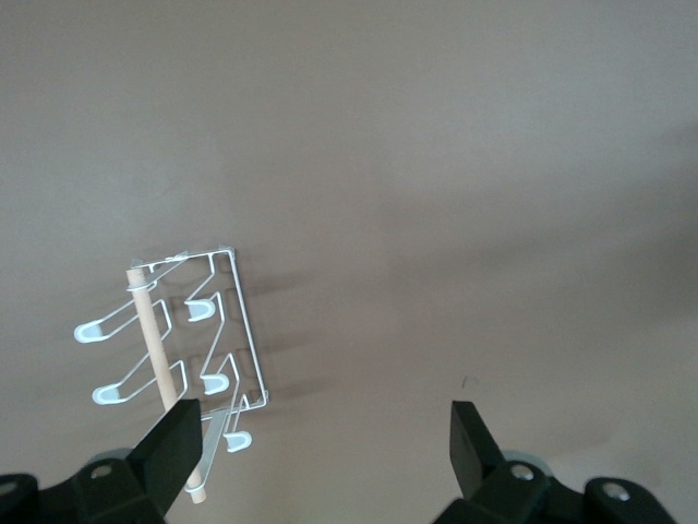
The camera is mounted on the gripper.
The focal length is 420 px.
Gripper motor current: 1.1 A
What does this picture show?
A white wire rack with a pale wooden rod sits on a plain greyish surface, with two black gripper fingers at the bottom of the view.
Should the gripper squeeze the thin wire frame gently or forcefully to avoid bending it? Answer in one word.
Gently
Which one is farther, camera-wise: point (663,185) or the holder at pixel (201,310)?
point (663,185)
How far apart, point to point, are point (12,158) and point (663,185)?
approx. 35.5 inches
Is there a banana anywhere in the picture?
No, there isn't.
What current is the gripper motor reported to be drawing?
1.1 A
